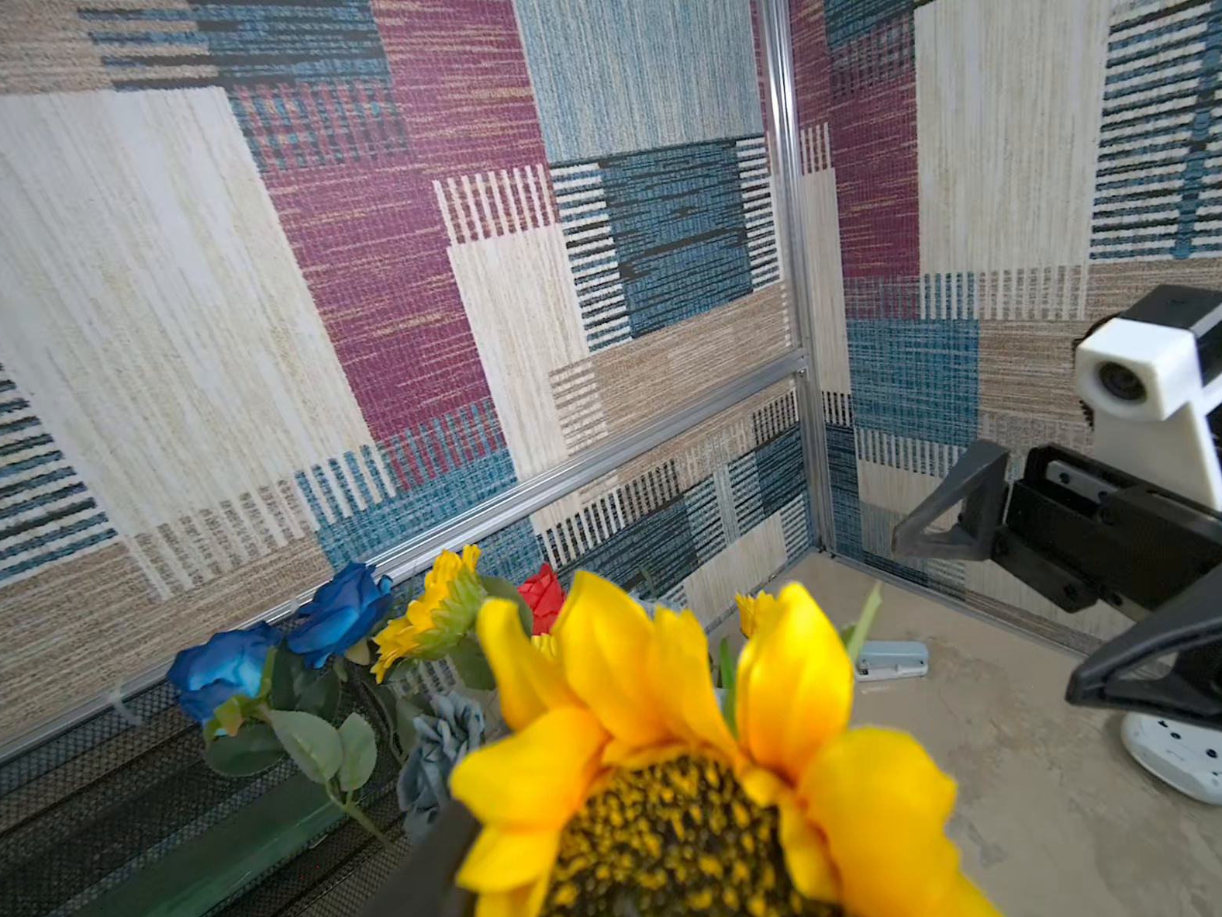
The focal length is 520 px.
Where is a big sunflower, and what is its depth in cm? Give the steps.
Position in the image: (661, 819)
Endpoints: (478, 751), (924, 751)
Apparent size = 924 − 478 = 446 px
Actual size ≈ 6.2 cm
Depth = focal length × actual size ÷ apparent size = 520 × 6.2 ÷ 446 = 7.2 cm
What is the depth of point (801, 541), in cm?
107.6
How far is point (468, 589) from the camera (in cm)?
34.8
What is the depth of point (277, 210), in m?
0.458
